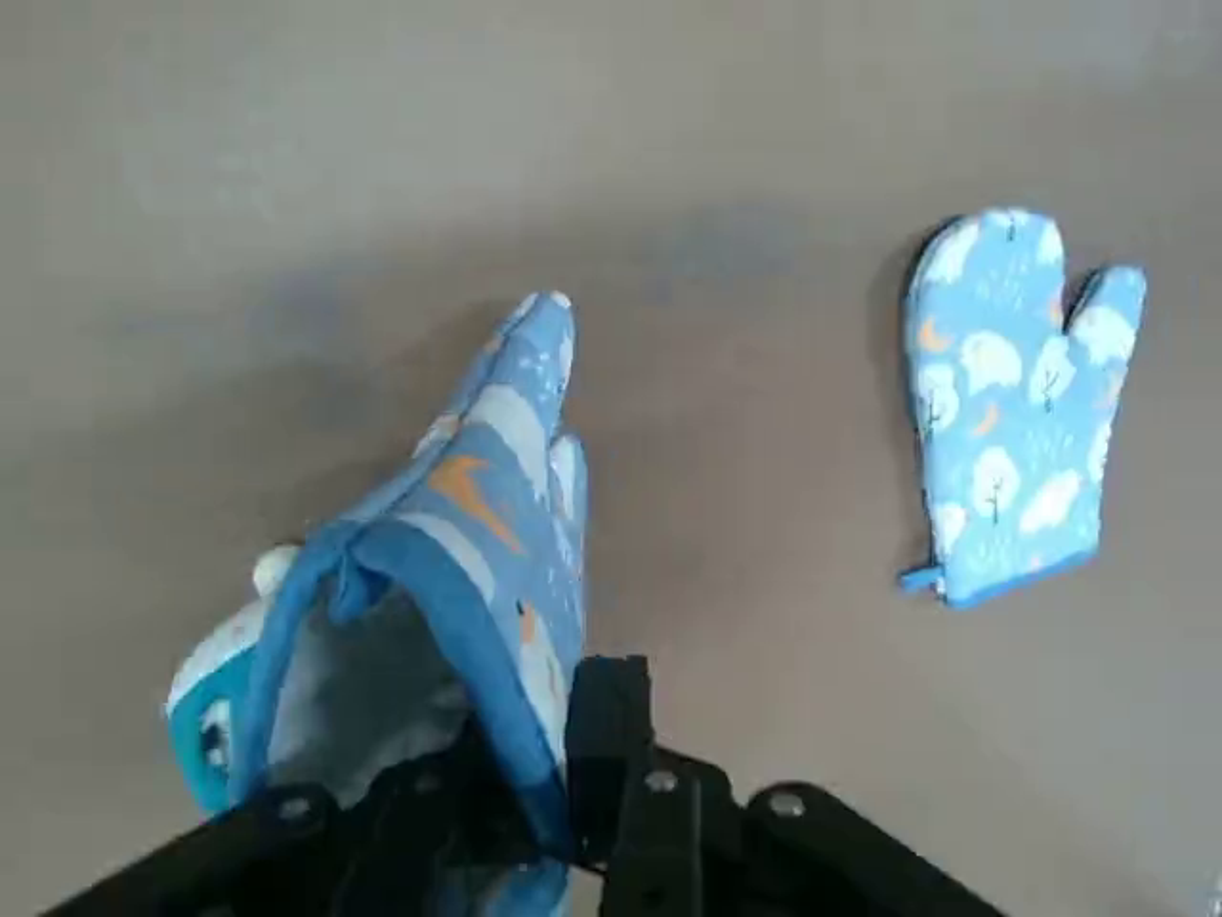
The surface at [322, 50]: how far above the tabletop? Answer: Its height is 0.0 cm.
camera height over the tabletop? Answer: It's 38.9 cm up.
